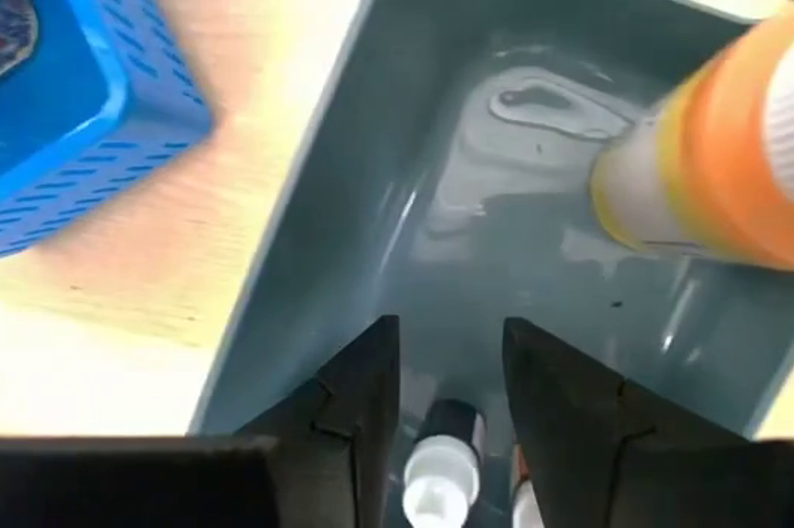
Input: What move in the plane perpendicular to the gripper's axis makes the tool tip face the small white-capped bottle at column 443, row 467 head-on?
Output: The move is 0.3 centimetres left and 2.7 centimetres down.
